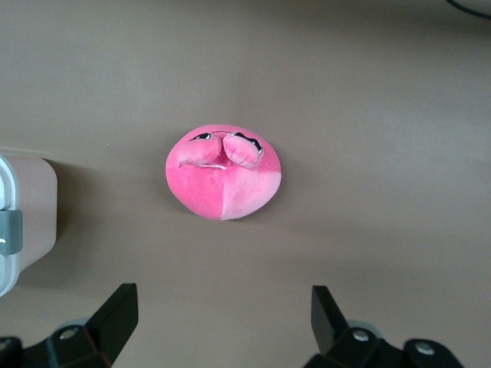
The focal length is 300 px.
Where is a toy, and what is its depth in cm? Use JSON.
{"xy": [223, 172], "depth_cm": 42.1}
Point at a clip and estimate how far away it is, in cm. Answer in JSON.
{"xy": [8, 232], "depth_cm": 40.1}
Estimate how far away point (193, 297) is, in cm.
59.2
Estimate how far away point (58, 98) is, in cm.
54.1
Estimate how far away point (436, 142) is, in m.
0.553
